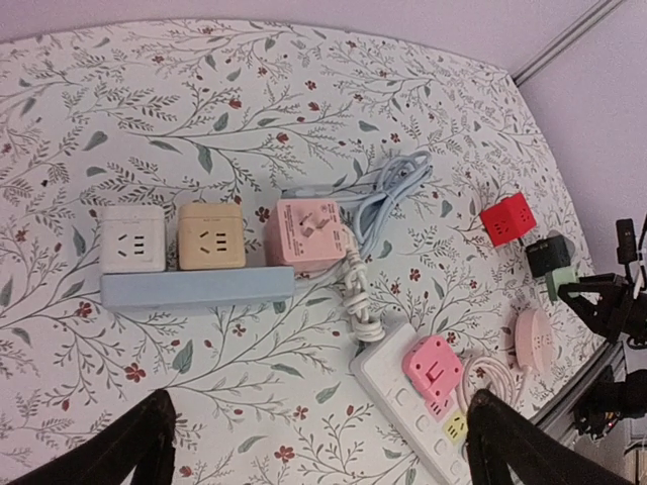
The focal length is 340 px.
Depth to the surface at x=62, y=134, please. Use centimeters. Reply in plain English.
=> In camera coordinates, the surface at x=62, y=134 has a depth of 30.2 cm.
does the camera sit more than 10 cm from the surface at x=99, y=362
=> Yes
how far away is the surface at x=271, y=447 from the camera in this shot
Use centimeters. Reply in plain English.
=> From where the picture was taken, the surface at x=271, y=447 is about 29.1 cm away.
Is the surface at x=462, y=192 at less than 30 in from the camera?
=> Yes
